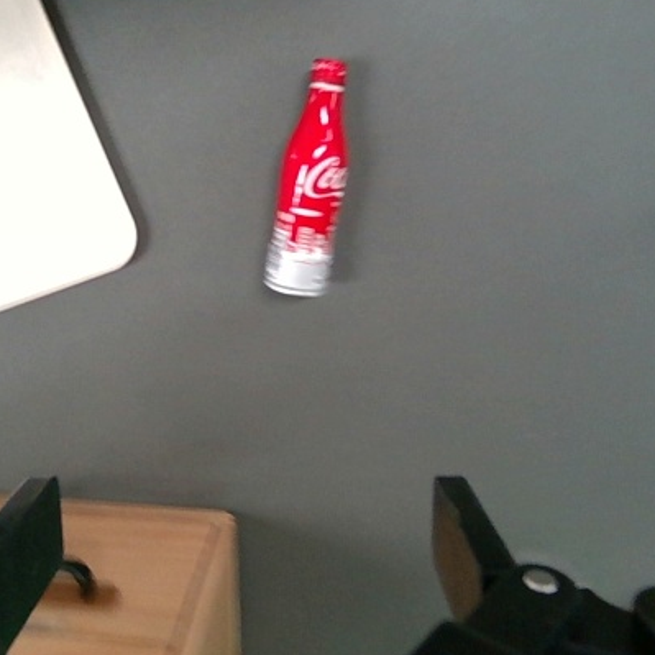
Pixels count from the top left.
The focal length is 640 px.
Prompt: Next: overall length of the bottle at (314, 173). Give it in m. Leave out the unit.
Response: 0.185

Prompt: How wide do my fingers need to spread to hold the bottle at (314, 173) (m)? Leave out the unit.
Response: 0.052

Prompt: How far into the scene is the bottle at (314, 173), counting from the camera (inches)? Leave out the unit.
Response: 19.2

